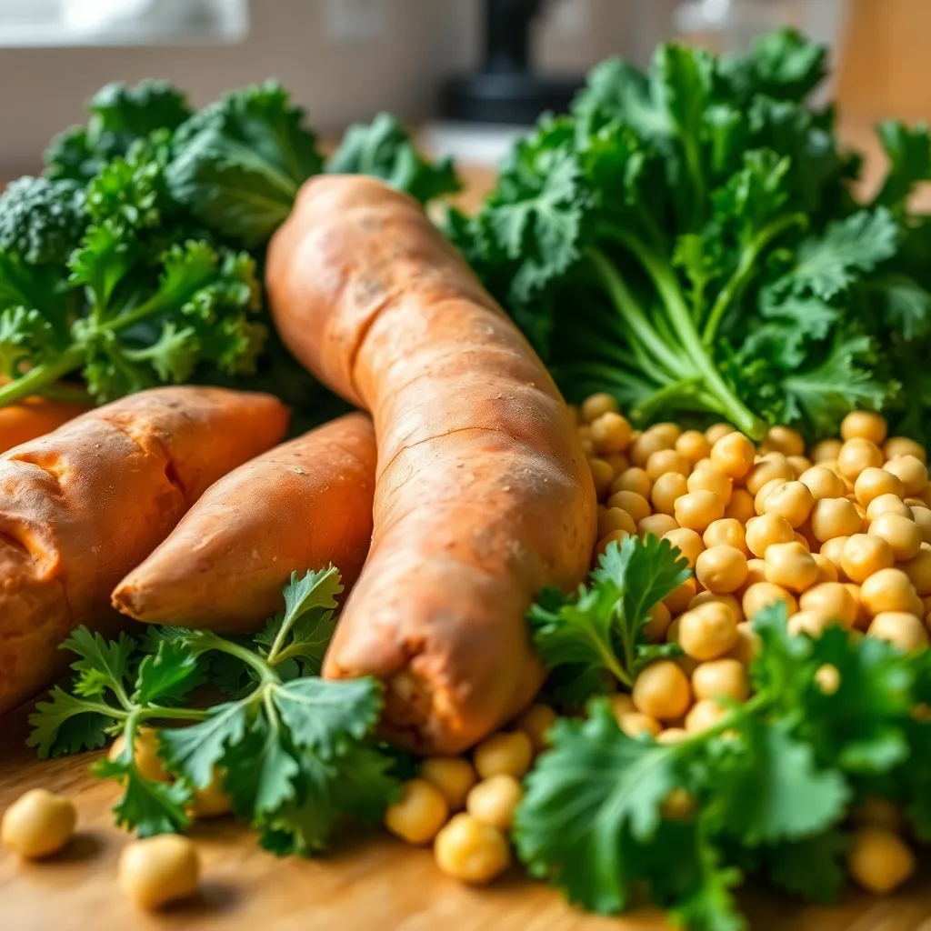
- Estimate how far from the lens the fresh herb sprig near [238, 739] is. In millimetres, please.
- Approximately 285 mm.
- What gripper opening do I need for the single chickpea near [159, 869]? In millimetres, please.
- I'd estimate 11 mm.
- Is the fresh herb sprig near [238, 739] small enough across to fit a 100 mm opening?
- Yes
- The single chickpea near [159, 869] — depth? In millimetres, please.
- It's about 272 mm away.
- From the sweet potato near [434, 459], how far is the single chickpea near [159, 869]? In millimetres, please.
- That's roughly 93 mm.
